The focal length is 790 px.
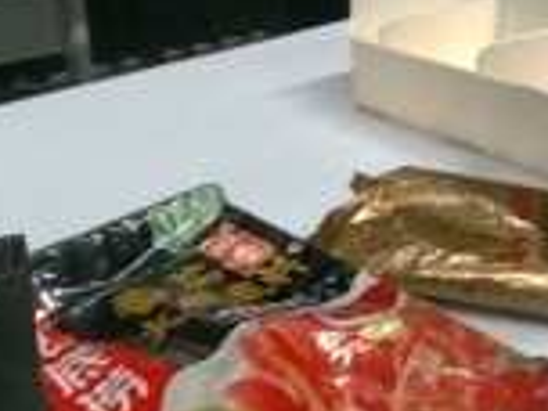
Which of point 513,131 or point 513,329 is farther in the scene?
point 513,131

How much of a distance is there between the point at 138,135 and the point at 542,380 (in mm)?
328

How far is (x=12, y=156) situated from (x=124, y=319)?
0.213m

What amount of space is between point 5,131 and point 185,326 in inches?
11.27

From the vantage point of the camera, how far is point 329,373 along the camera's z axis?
0.238 m

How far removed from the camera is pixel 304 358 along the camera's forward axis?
0.243 meters

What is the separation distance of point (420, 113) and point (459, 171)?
5.6 cm

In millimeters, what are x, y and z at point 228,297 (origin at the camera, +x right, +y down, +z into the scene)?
(-17, 35, 300)

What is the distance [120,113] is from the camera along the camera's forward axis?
53.2 cm

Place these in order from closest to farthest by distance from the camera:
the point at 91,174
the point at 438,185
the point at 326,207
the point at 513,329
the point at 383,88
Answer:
the point at 513,329 → the point at 438,185 → the point at 326,207 → the point at 91,174 → the point at 383,88

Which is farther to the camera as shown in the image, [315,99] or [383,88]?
[315,99]

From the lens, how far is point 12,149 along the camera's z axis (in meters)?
0.479

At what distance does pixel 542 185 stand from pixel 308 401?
262mm

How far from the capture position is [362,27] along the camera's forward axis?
0.533 meters

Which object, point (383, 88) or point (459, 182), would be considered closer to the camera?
point (459, 182)

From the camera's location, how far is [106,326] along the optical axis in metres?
0.288

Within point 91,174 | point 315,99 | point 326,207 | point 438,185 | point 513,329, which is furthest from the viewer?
point 315,99

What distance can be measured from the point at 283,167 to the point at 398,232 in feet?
0.408

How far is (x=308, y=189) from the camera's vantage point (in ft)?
1.414

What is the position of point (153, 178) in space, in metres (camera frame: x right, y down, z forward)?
(-0.066, -0.014, 0.442)

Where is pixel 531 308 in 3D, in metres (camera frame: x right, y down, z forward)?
(0.107, 0.043, 0.315)

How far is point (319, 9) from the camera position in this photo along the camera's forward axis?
5.050ft

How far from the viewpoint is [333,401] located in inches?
9.00
